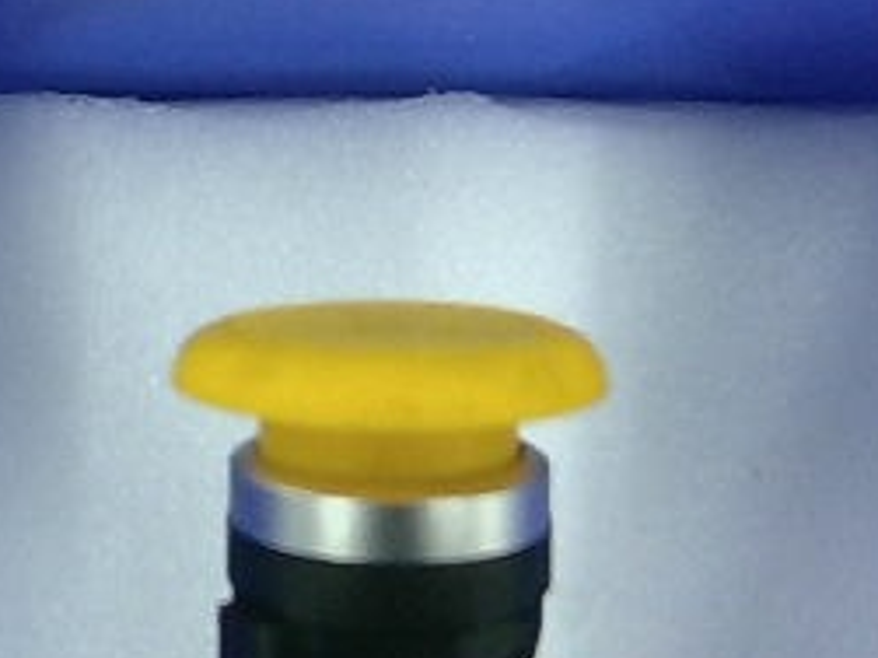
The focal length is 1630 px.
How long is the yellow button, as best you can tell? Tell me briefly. close to 4cm
